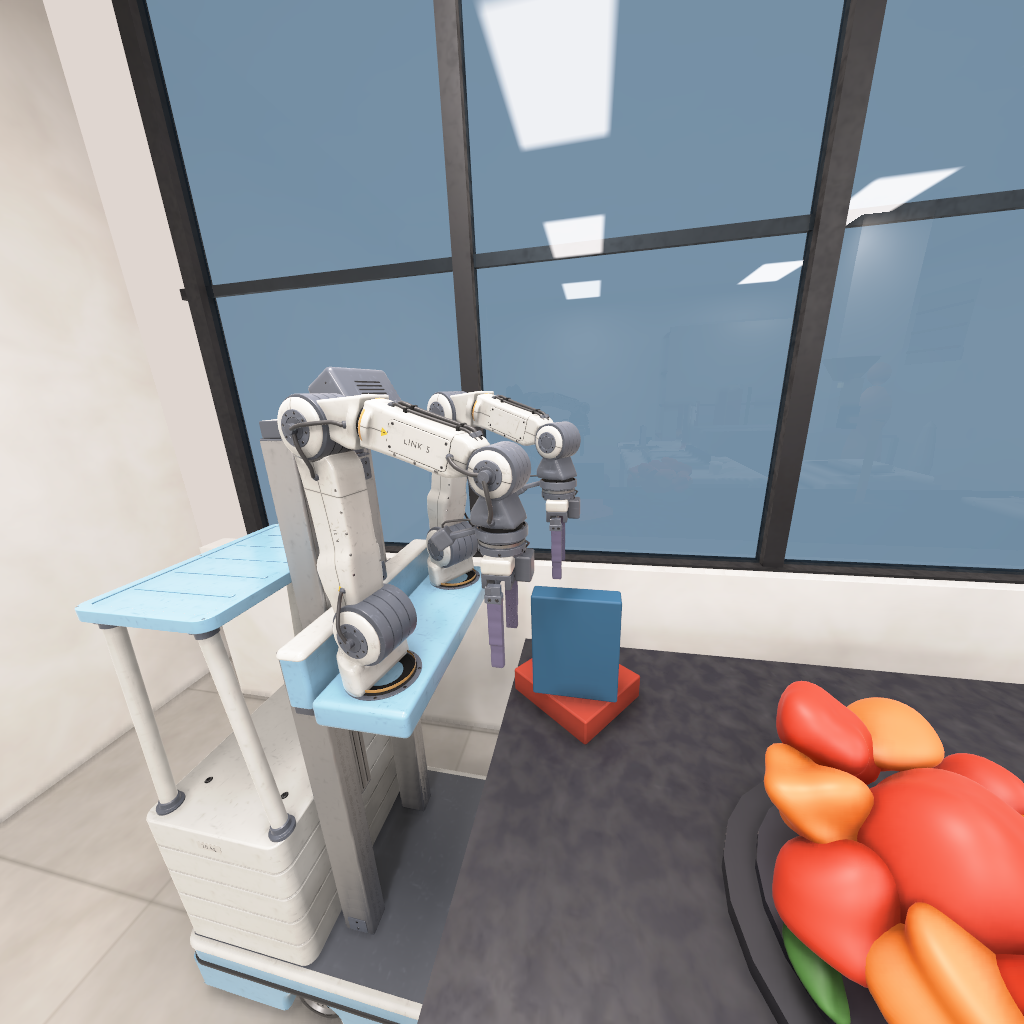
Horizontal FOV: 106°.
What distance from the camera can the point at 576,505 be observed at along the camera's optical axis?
28.14 inches

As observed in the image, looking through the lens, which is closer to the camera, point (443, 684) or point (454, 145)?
point (454, 145)

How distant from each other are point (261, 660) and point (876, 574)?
2678 millimetres

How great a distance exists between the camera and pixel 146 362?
190.4cm

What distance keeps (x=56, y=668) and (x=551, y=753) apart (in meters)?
2.17

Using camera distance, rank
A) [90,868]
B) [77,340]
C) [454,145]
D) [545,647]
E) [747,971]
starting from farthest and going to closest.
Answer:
[77,340]
[90,868]
[454,145]
[545,647]
[747,971]

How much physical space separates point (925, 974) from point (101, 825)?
2338 millimetres

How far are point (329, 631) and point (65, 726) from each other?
1.99m

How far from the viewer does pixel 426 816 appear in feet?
3.99

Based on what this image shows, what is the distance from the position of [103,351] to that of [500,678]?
7.618ft

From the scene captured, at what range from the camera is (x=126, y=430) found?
1829 mm

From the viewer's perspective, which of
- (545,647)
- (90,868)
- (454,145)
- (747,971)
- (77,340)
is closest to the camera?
(747,971)

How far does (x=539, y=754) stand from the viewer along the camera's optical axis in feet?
2.52

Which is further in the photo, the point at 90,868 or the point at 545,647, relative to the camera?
the point at 90,868

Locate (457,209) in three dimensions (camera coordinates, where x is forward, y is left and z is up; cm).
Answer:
(125.8, 17.9, 99.4)

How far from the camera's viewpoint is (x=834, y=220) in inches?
42.44

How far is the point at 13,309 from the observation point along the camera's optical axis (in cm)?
146.5

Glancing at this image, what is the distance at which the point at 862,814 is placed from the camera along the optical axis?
441 mm

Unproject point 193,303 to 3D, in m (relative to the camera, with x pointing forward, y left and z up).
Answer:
(1.545, 1.285, 0.841)

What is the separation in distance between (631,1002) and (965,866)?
38.8 centimetres

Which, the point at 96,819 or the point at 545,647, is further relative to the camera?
the point at 96,819

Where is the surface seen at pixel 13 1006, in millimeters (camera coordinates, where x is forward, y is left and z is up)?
(1009, 1314, -1303)

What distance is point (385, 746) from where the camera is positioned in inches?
47.17
